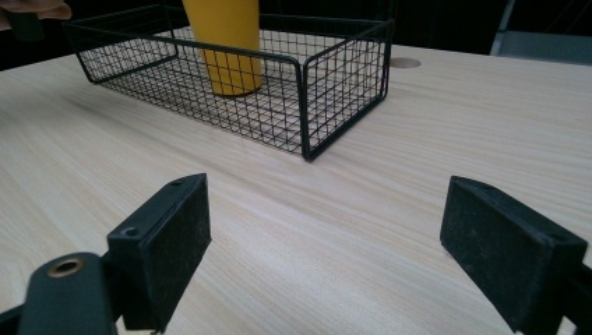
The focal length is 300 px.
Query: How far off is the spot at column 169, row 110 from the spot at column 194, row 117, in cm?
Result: Estimated: 4.1cm.
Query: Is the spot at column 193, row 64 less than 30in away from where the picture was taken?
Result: yes
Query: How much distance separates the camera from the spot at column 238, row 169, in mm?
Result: I'd estimate 234mm.
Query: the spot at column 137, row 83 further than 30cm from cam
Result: yes
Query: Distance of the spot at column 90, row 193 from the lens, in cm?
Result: I'd say 22.2cm.
